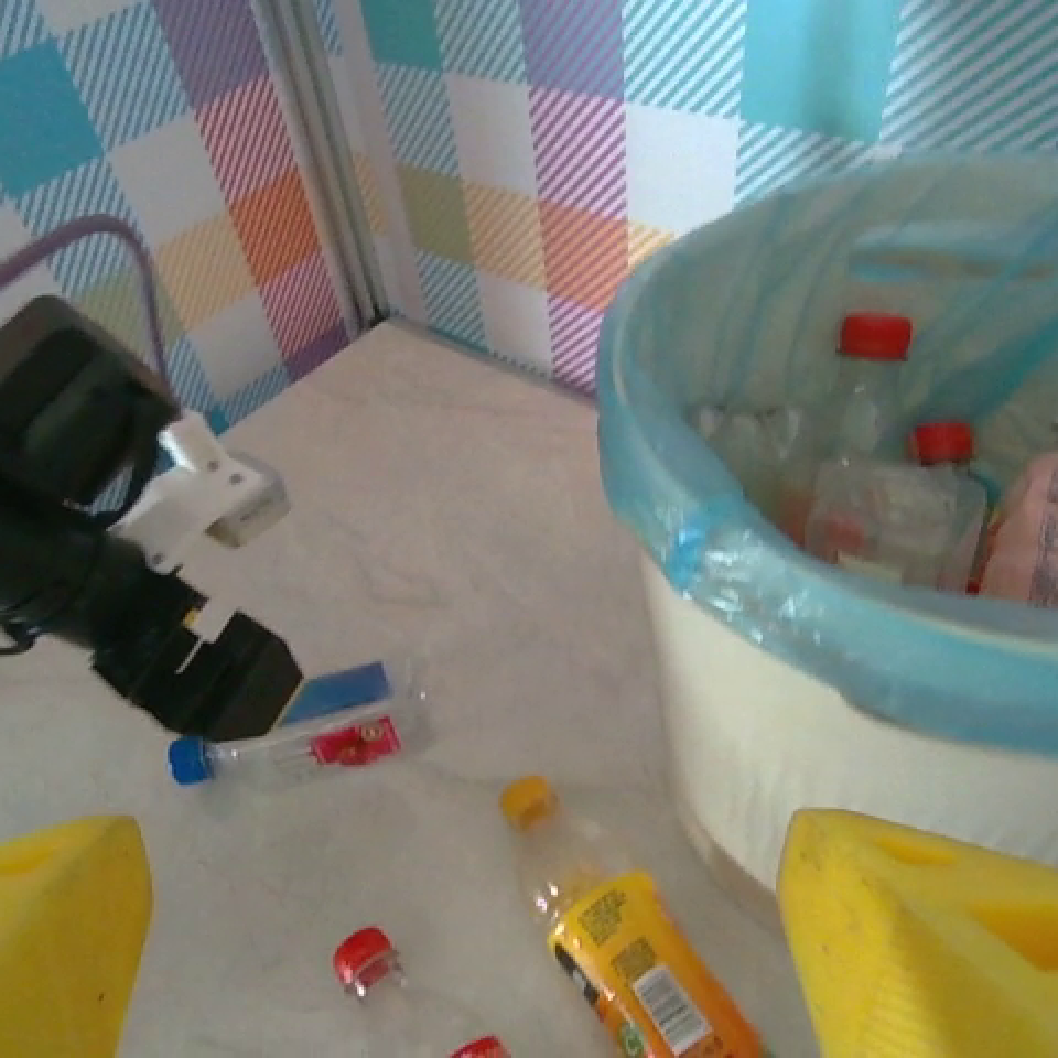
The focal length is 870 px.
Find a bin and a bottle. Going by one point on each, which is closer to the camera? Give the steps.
Bin: pixel (984, 721), depth ≈ 22.6 cm
Bottle: pixel (613, 937), depth ≈ 40.2 cm
Comparison: 22.6 < 40.2
Closer: bin
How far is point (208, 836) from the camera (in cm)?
54.0
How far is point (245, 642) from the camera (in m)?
0.412
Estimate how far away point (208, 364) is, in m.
0.863
